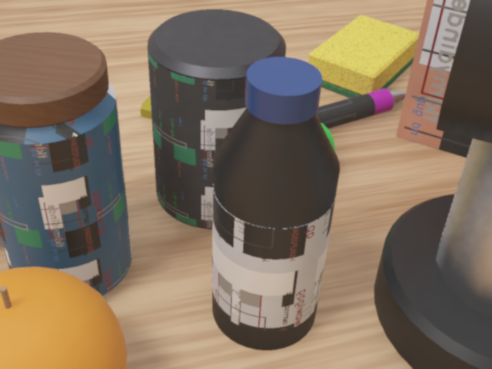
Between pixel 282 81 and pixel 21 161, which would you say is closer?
pixel 282 81

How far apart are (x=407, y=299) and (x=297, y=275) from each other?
0.189 feet

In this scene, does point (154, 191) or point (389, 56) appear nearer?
point (154, 191)

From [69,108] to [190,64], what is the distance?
0.076m

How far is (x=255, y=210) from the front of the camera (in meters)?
0.271

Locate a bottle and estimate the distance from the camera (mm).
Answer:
(273,208), 269 mm

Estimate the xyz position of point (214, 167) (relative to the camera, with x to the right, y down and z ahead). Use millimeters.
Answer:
(-13, -7, 283)

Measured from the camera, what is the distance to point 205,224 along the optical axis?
0.387 metres

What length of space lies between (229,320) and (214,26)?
0.157 meters

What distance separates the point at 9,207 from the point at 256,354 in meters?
0.137

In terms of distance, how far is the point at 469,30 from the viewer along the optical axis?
22.2cm

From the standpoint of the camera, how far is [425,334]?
303mm

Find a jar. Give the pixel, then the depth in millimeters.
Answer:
(61, 161), 282 millimeters

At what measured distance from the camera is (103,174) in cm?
30.2

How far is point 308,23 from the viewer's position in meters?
0.611

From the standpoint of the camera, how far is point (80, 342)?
24.9 centimetres

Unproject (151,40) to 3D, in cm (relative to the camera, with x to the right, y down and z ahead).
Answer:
(-5.0, -7.6, 34.8)

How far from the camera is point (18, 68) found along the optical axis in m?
0.281

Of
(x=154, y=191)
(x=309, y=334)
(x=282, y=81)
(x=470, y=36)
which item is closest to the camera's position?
(x=470, y=36)
